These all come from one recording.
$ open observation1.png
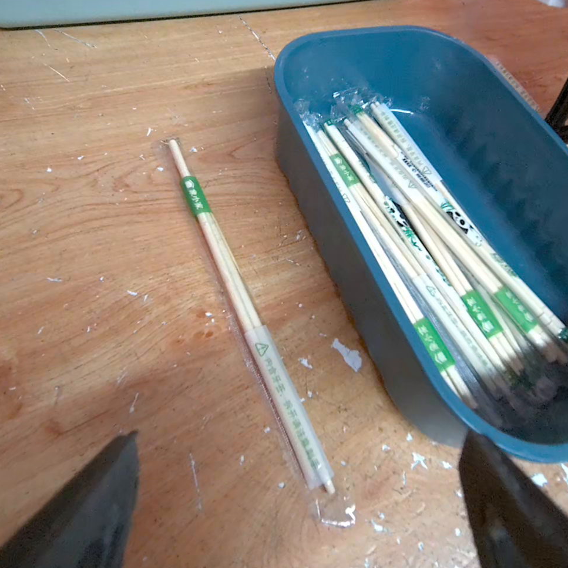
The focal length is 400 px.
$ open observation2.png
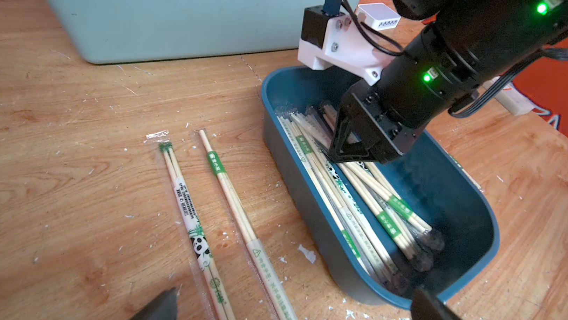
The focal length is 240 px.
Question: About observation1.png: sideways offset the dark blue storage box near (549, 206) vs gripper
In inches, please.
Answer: right by 6.5

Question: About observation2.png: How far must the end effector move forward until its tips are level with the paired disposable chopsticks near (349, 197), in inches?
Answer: 6.0

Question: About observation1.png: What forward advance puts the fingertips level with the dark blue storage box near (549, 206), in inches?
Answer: 6.9

